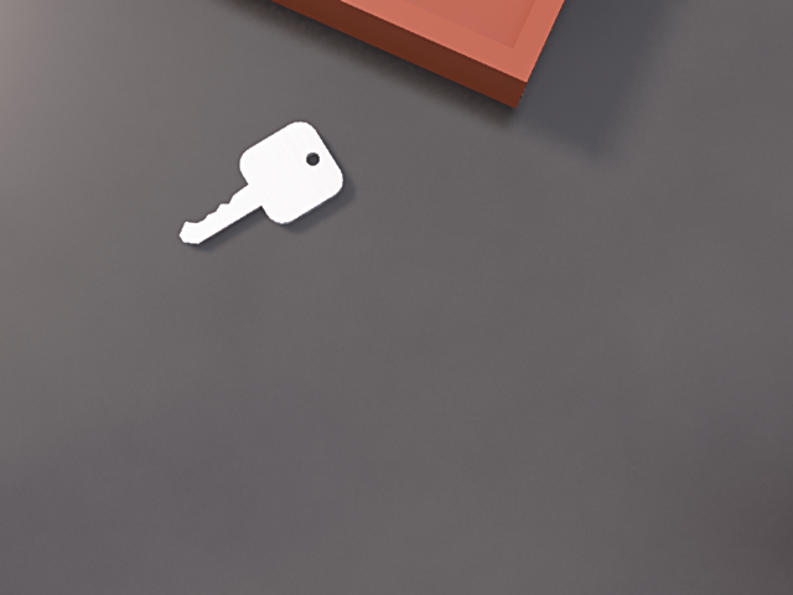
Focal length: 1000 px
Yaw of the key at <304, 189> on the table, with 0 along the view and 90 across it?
57 deg
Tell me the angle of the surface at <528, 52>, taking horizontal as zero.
0 deg
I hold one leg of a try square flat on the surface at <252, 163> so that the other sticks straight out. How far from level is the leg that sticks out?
90 deg
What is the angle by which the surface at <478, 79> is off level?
90 deg
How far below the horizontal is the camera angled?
83 deg
